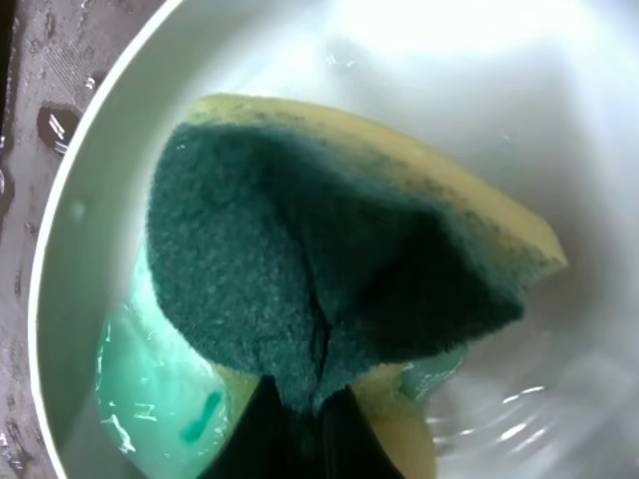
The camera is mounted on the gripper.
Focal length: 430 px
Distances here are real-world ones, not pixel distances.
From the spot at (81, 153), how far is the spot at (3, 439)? About 7.3 cm
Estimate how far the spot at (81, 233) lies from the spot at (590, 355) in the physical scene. About 14.0 cm
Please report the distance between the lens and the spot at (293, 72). About 9.6 cm
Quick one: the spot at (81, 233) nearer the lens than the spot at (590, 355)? Yes
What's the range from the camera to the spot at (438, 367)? About 11.2 cm
